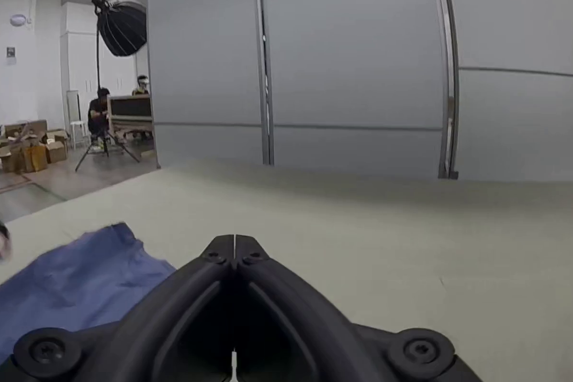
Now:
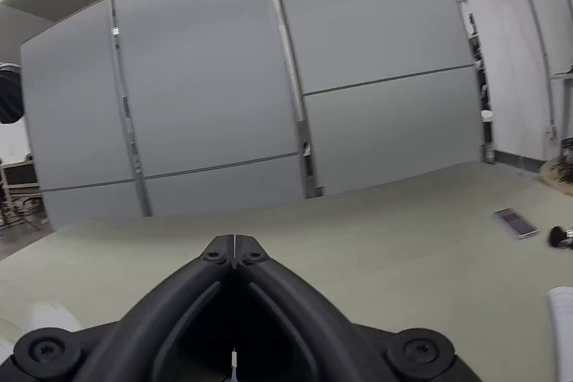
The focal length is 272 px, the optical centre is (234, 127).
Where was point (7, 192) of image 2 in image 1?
[111, 122]
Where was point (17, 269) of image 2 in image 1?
[126, 201]
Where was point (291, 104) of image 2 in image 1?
[444, 75]
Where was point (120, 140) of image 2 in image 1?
[252, 83]
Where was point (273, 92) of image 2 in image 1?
[428, 58]
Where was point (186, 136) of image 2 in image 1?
[327, 89]
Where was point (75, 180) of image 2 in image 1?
[194, 118]
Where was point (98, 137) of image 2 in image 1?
[228, 76]
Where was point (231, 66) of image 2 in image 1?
[386, 22]
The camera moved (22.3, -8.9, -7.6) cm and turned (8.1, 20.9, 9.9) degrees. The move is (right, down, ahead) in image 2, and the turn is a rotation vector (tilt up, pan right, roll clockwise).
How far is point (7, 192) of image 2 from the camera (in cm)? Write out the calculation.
In image 1: (111, 122)
Lens distortion: too large to triangulate
Estimated depth ≈ 324.0 cm
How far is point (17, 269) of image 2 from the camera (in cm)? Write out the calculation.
In image 1: (126, 201)
Lens distortion: too large to triangulate
Estimated depth ≈ 70.4 cm
